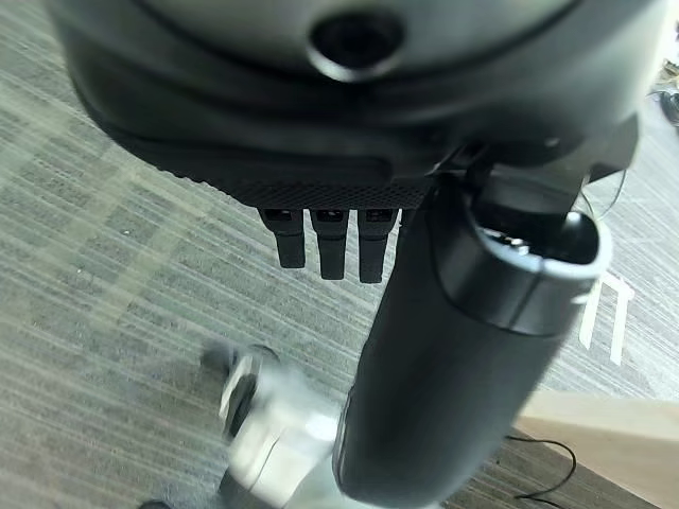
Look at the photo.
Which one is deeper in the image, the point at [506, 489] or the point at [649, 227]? The point at [649, 227].
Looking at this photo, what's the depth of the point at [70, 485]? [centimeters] Approx. 50.2 cm.
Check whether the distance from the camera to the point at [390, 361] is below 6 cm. No.
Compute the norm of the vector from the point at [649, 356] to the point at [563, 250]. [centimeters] Approx. 133.8 cm.
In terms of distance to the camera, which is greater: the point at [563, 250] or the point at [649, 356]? The point at [649, 356].
